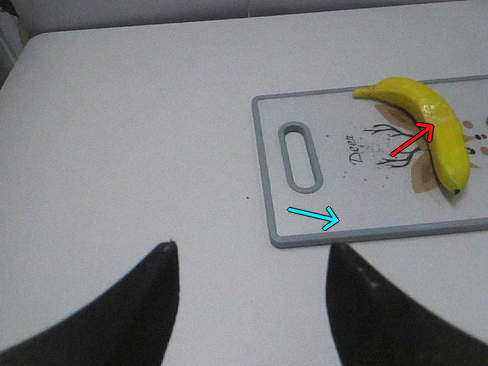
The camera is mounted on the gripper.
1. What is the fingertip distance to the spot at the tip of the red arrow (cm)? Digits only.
38.0
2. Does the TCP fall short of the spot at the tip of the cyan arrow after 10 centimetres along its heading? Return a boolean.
True
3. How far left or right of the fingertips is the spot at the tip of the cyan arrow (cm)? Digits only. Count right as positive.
8.9
